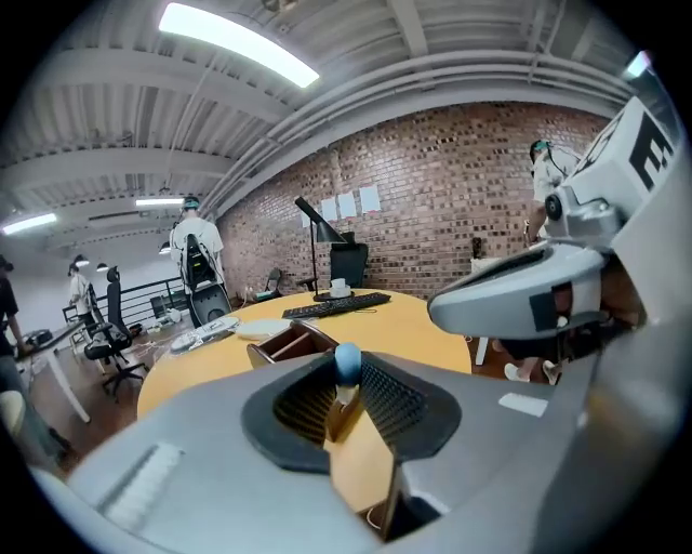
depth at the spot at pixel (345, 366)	0.10m.
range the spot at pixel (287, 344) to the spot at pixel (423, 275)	1.68m.
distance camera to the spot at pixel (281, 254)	2.72m.
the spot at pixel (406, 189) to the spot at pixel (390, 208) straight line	0.26m.
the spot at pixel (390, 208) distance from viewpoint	1.69m.
